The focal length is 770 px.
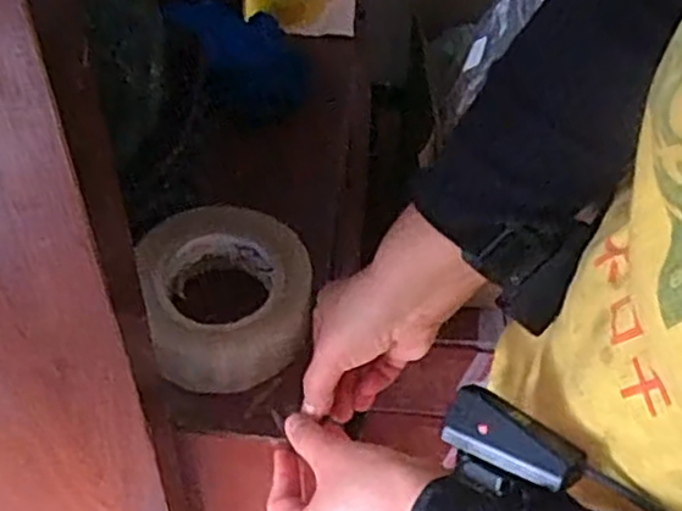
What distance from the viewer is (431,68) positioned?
35.95 inches

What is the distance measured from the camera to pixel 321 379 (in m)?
0.485

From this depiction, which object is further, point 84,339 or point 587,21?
point 84,339

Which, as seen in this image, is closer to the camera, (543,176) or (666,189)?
(666,189)

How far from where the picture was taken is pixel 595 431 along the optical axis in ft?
1.295

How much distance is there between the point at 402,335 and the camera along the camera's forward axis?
0.461 m

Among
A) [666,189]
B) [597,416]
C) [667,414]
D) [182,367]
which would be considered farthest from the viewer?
[182,367]

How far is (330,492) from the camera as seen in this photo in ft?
1.452

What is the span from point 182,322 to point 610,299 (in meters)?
0.255

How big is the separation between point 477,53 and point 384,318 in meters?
0.429

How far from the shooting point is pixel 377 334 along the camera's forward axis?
459 millimetres

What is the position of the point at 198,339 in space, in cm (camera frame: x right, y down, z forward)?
(-9.0, 5.3, 48.6)

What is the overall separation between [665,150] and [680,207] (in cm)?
3.3

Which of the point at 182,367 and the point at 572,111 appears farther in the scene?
the point at 182,367

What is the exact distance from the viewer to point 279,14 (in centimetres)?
73.1

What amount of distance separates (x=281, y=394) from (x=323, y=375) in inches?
2.01

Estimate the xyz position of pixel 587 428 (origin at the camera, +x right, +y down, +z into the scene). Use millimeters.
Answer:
(127, 89, 400)

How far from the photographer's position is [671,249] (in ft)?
1.018

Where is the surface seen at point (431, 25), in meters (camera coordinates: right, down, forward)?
(0.113, -0.289, 0.968)

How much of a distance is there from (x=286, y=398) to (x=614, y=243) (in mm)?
242

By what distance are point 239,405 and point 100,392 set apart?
0.300 meters

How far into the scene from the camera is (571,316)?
1.360 feet

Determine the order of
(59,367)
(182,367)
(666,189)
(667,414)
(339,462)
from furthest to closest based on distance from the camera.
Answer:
(59,367), (182,367), (339,462), (667,414), (666,189)
